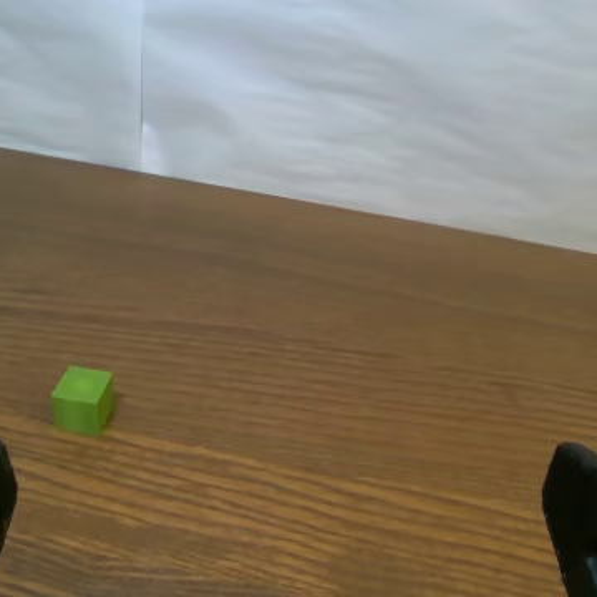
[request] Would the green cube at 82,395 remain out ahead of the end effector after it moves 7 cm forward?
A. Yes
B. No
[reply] A.
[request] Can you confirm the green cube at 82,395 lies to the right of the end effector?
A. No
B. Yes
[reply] A.
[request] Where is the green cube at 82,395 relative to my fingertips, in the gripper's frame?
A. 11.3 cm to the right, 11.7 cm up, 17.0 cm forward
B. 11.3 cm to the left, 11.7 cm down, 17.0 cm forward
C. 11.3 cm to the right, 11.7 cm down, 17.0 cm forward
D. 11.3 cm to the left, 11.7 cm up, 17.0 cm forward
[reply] B.
